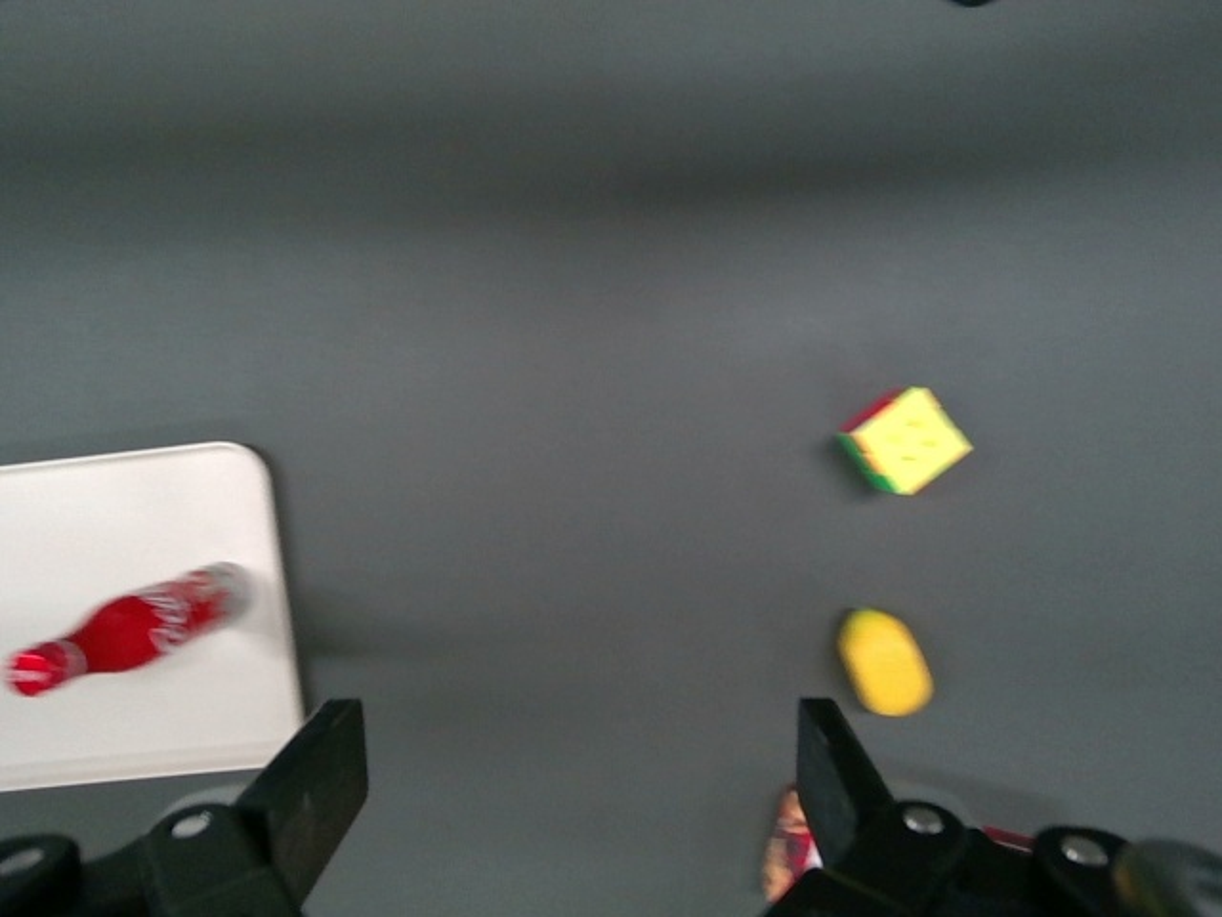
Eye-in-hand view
Is the right half of the image free of the red cap near x=41, y=667?
Yes
Would you need to subtract from the coke bottle near x=142, y=625's x-coordinate to reach the centre's x?
No
